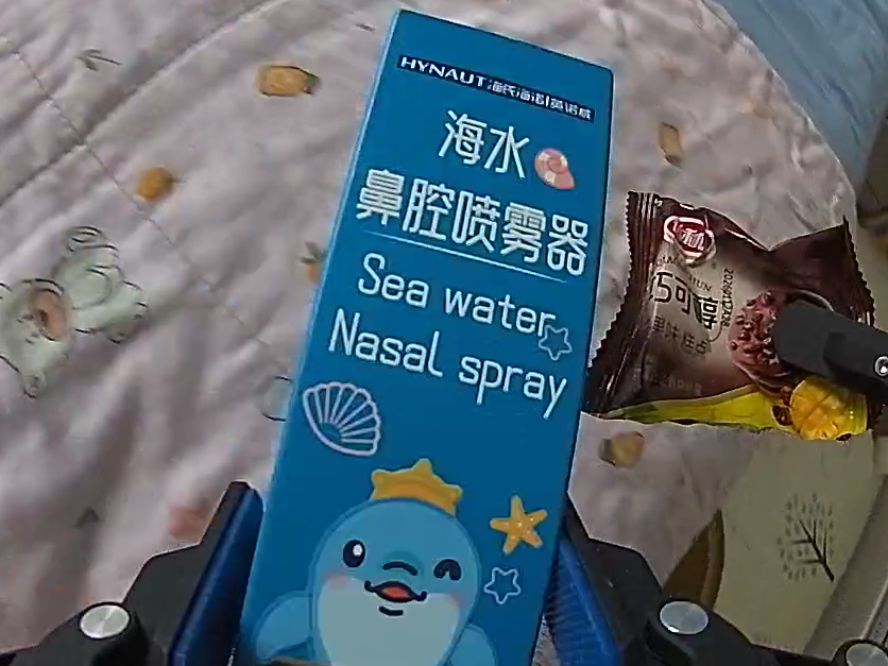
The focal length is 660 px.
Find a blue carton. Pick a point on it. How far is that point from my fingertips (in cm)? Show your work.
Where the fingertips would meet: pixel (391, 504), depth ≈ 13.1 cm
Blue carton: pixel (404, 556), depth ≈ 9.3 cm
Forward = object depth - fingertip depth = 9.3 - 13.1 = -3.8 cm
Right of the fingertips ≈ 0.2 cm
Down from the fingertips ≈ -0.2 cm
Straight-line distance = sqrt(forward^2 + right^2 + down^2) = sqrt((-3.8)^2 + 0.2^2 + (-0.2)^2) = 3.8 cm
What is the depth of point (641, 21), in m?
0.314
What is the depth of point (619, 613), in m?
0.079
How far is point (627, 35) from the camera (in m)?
0.307
